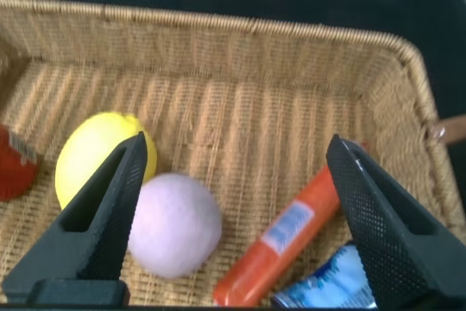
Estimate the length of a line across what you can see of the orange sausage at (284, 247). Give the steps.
Actual size ≈ 2.5 cm
Edge pixels: (266, 231), (295, 257)
Size in pixels = sqrt((295 - 266)^2 + (257 - 231)^2) = 39 px
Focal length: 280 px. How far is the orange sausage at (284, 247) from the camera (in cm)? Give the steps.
Distance from the camera = focal length * actual size / size in pixels = 280 * 2.5 / 39 = 17.9 cm
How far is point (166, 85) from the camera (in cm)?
28.6
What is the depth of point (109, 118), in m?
0.201
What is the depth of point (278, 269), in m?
0.184
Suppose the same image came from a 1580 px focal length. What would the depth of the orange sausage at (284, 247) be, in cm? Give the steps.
Distance from the camera = focal length * actual size / size in pixels = 1580 * 2.5 / 39 = 101.3 cm
